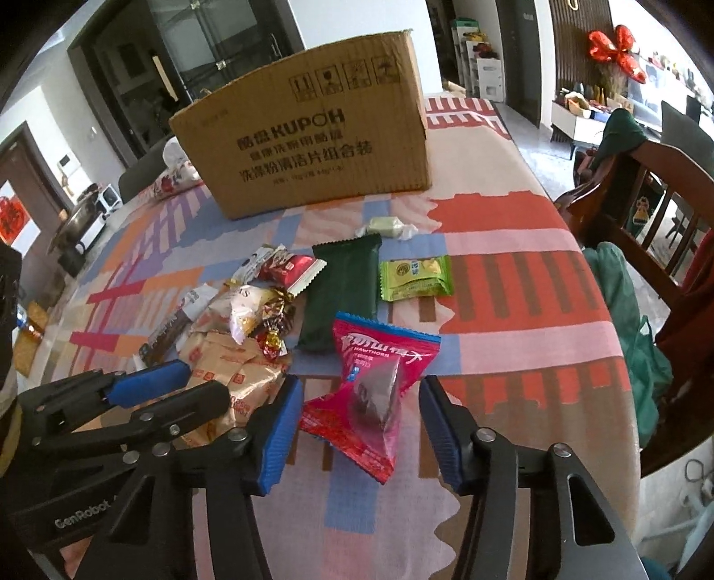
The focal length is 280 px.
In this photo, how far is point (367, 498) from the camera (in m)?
0.112

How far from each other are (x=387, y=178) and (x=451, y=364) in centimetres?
17.3

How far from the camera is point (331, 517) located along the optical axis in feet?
0.356

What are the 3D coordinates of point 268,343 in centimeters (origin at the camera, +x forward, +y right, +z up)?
(16.2, -5.7, -2.2)

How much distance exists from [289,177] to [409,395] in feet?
0.714

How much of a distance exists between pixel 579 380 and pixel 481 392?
6.1 cm

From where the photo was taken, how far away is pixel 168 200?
18.01 inches

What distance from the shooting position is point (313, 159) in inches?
8.52

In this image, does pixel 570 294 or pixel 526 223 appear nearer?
pixel 570 294

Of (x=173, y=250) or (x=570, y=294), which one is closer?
(x=570, y=294)

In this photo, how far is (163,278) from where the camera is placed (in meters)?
0.270

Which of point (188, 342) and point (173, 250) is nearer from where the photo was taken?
point (188, 342)

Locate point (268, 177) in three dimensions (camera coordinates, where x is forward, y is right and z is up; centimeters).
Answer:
(23.6, -9.0, 12.6)

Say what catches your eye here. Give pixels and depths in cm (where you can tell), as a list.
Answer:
- wrapped candy (386, 228): 20.3 cm
- beige biscuit packet (232, 370): 14.2 cm
- wooden chair (633, 214)
- light green packet (415, 279): 16.5 cm
- pink hawthorn packet (373, 388): 11.5 cm
- cardboard box (308, 134): 19.4 cm

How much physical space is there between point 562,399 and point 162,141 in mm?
2771

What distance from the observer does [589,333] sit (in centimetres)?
12.5

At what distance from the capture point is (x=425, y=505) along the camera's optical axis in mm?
103

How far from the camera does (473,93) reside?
100.61 inches
